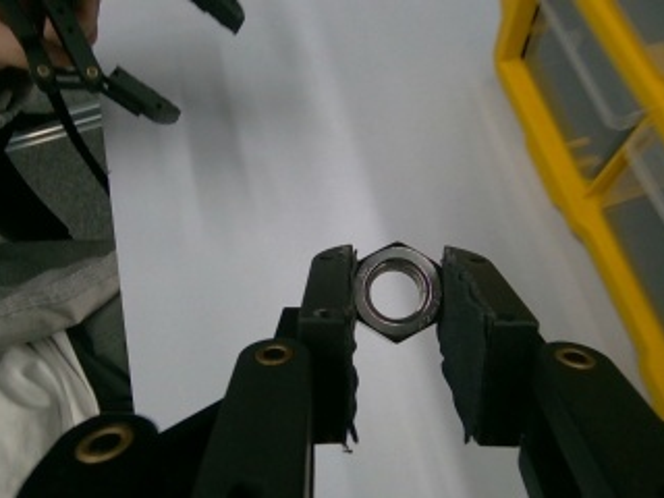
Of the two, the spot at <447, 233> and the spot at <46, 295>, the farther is the spot at <46, 295>.
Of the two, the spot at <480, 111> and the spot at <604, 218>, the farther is the spot at <480, 111>.
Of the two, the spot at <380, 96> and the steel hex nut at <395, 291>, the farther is the spot at <380, 96>.
